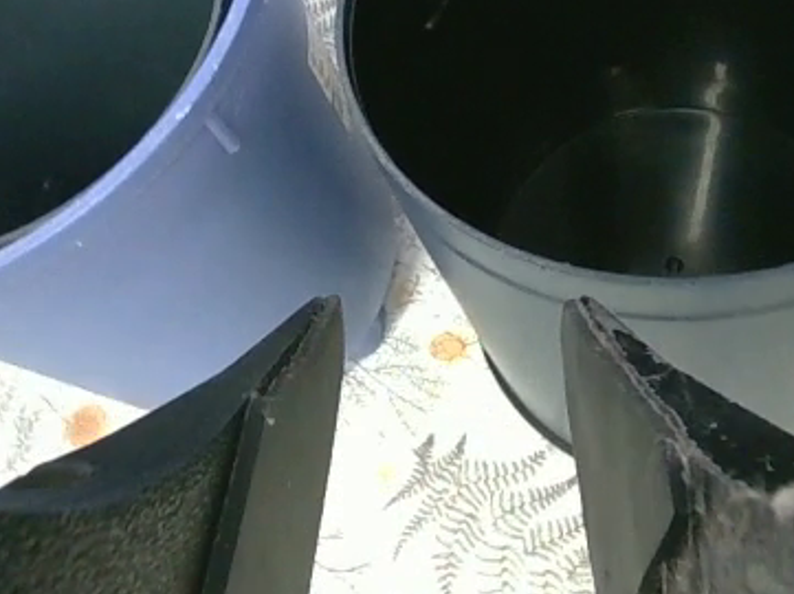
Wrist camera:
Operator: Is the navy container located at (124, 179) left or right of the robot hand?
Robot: left
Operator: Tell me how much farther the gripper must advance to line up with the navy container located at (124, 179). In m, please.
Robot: 0.091
